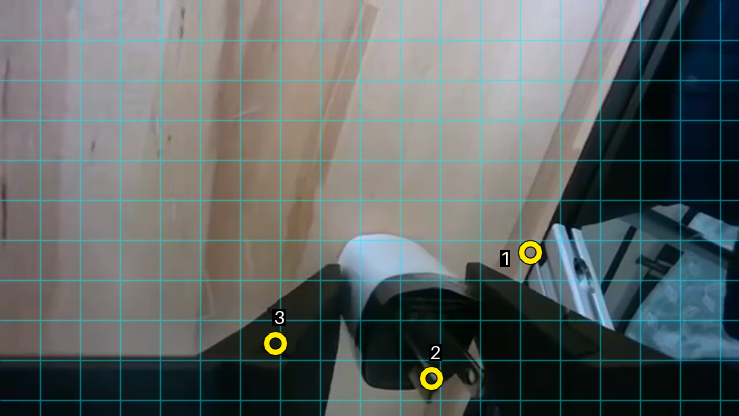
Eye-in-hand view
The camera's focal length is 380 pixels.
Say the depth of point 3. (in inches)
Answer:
2.4 inches.
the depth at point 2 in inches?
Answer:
3.3 inches.
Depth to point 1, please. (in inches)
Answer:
6.0 inches.
